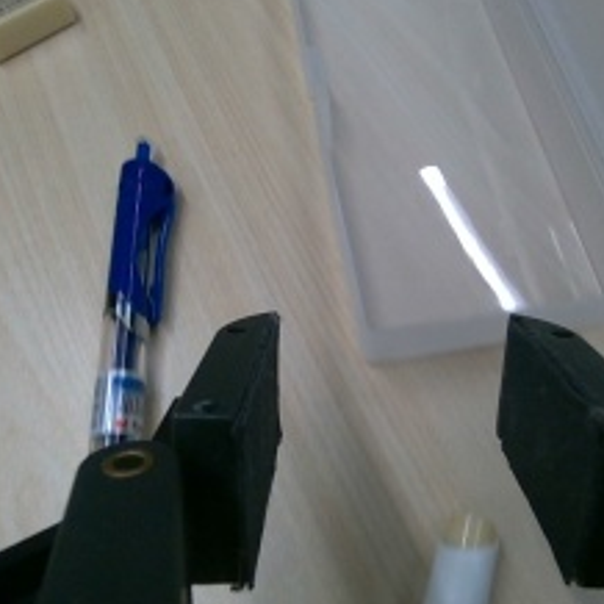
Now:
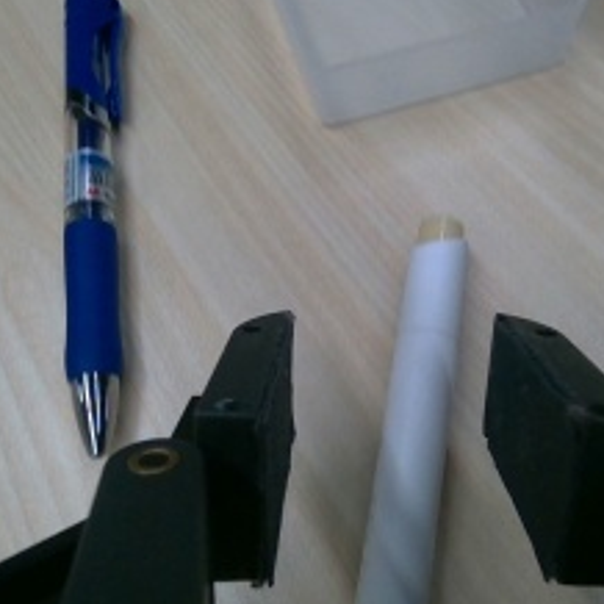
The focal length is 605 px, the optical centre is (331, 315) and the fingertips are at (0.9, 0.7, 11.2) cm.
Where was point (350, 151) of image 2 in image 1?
[387, 392]
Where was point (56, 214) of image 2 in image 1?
[81, 427]
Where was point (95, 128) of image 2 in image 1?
[132, 341]
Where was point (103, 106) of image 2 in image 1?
[143, 313]
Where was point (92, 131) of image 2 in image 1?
[129, 344]
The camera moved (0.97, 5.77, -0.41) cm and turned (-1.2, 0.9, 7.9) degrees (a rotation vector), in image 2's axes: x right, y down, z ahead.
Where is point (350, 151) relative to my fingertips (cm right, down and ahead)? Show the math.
Same point in image 1: (387, 392)
Lens distortion: small
With the camera's turn undone = (387, 392) rotated by (1.2, -0.9, -7.9) degrees = (386, 371)
Parallax in y = 371 - 151 = 220 px
Pixels from centre = 371 - 315 = 56 px
Depth = (focal length · move down - pixels from centre · move ahead) / parallax = (605 · 5.77 - 56 · (-0.41)) / 220 = (3490.85 - (-22.96)) / 220 = 3513.81 / 220 = 16.0 cm
Right of the camera = (x - centre x) · depth / focal length = (350 - 331) · 16.0 / 605 = 0.5 cm
Down from the camera = (y - centre y) · depth / focal length = (151 - 315) · 16.0 / 605 = -4.3 cm
Offset = (right, down, depth) - fingertips = (0.5, -4.3, 16.0) - (0.9, 0.7, 11.2) = (-0.4, -5.0, 4.8) cm
Between the fingers? no
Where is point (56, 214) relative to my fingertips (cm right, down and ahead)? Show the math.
Same point in image 1: (81, 427)
Lens distortion: small
With the camera's turn undone = (81, 427) rotated by (1.2, -0.9, -7.9) degrees = (88, 449)
Parallax in y = 449 - 214 = 235 px
Pixels from centre = 449 - 315 = 134 px
Depth = (focal length · move down - pixels from centre · move ahead) / parallax = (605 · 5.77 - 134 · (-0.41)) / 235 = (3490.85 - (-54.94)) / 235 = 3545.79 / 235 = 15.1 cm
Right of the camera = (x - centre x) · depth / focal length = (56 - 331) · 15.1 / 605 = -6.9 cm
Down from the camera = (y - centre y) · depth / focal length = (214 - 315) · 15.1 / 605 = -2.5 cm
Offset = (right, down, depth) - fingertips = (-6.9, -2.5, 15.1) - (0.9, 0.7, 11.2) = (-7.8, -3.2, 3.9) cm
Between the fingers? no
